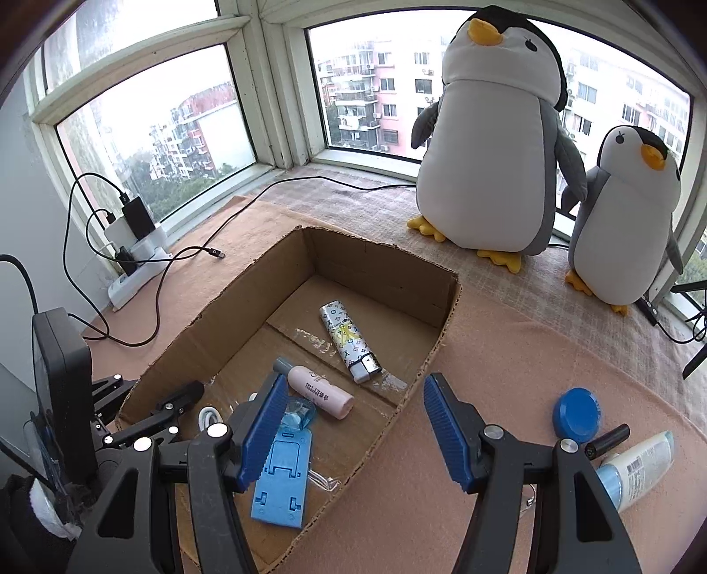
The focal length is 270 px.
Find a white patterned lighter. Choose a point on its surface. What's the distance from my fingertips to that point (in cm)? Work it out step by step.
Where the fingertips would meet: pixel (356, 382), depth ≈ 12.9 cm
White patterned lighter: pixel (354, 351), depth ≈ 21.5 cm
Forward = object depth - fingertip depth = 21.5 - 12.9 = 8.6 cm
Right of the fingertips ≈ -0.1 cm
Down from the fingertips ≈ -0.1 cm
Distance = sqrt(forward^2 + right^2 + down^2) = sqrt(8.6^2 + (-0.1)^2 + (-0.1)^2) = 8.6 cm
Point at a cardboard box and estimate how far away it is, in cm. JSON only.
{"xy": [401, 300], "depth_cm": 24.3}
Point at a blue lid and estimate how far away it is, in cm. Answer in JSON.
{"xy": [578, 413], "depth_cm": 15.5}
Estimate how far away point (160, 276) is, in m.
0.351
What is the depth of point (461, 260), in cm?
29.6
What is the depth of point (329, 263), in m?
0.274
